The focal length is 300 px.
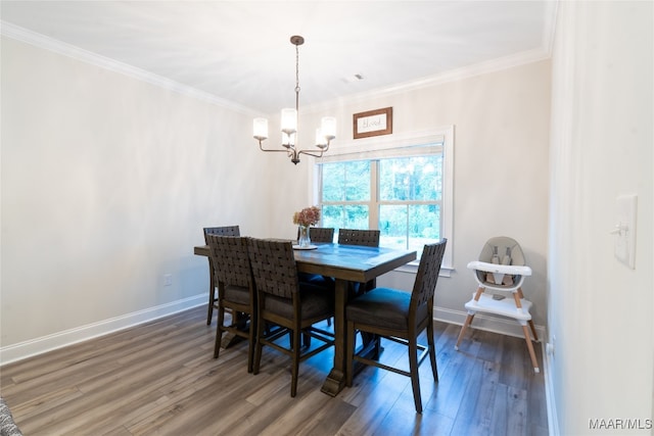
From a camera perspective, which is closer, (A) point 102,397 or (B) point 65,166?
(A) point 102,397

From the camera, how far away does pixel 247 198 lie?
4.46 m

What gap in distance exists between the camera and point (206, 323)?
10.6ft

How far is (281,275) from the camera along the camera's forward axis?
205cm

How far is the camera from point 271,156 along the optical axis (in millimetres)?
4746

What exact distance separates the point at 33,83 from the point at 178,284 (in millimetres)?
2319

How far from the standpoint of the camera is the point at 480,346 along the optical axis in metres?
2.67

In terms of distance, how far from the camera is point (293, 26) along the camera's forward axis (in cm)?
240

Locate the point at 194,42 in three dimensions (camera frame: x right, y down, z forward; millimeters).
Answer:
(-1156, -1536, 2631)

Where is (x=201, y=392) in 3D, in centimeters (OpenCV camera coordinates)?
(-85, 119, 204)

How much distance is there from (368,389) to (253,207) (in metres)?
3.15

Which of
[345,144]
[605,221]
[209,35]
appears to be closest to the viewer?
[605,221]

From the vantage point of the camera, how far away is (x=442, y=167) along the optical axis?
10.8 ft

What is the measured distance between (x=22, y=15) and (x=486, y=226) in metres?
4.30

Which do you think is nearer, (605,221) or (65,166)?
(605,221)

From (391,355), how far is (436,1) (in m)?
2.69

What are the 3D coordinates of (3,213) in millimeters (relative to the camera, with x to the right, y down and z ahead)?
(-2583, -33, 2404)

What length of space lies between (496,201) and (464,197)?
0.98 ft

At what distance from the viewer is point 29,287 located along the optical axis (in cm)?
255

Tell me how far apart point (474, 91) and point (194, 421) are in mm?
3630

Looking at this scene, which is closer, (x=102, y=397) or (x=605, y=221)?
(x=605, y=221)

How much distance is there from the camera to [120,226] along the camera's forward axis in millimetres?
3092

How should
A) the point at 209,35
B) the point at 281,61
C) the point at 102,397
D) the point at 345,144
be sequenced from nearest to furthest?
the point at 102,397 → the point at 209,35 → the point at 281,61 → the point at 345,144
